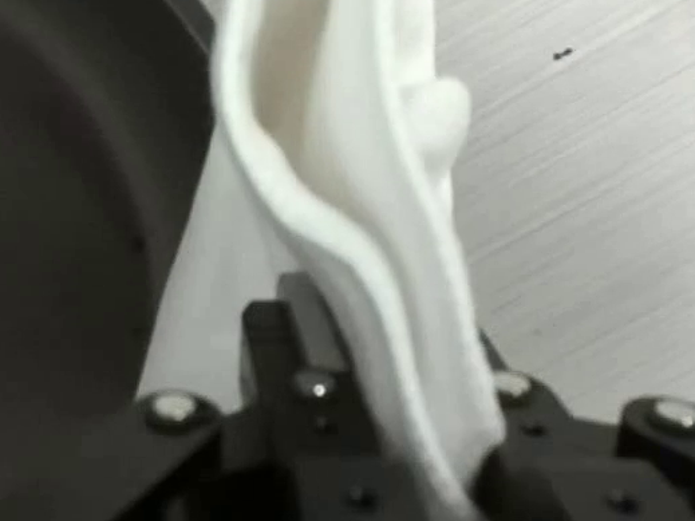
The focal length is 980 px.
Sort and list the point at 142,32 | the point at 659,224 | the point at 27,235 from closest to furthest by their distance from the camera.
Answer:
the point at 142,32 → the point at 27,235 → the point at 659,224

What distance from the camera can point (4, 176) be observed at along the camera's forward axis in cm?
28.7

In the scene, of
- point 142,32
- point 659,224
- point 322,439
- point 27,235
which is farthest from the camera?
point 659,224

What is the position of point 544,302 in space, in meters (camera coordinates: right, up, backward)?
(0.062, -0.013, -0.337)

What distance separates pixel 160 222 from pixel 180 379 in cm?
10.4

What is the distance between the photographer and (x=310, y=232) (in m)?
0.142

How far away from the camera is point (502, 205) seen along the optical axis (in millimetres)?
322

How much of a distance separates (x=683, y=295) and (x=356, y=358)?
0.756 ft

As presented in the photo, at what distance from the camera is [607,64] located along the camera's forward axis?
31.4 cm

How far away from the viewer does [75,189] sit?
29.4cm

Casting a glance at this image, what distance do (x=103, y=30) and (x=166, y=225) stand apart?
66 millimetres

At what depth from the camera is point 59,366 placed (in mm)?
311

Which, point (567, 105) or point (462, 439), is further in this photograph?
point (567, 105)

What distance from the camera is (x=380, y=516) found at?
9.9 cm

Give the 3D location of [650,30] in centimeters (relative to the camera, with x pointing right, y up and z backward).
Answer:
(8.8, 6.9, -31.3)

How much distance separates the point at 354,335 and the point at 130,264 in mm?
174

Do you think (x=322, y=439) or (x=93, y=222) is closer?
(x=322, y=439)

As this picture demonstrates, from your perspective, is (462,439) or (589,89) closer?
(462,439)

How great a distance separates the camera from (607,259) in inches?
13.25

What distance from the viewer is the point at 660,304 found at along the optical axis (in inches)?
13.62

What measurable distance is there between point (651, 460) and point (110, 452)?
6.5cm

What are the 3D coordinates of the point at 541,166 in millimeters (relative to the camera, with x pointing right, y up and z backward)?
(59, 29, -320)

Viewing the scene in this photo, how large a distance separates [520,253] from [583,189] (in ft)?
0.090
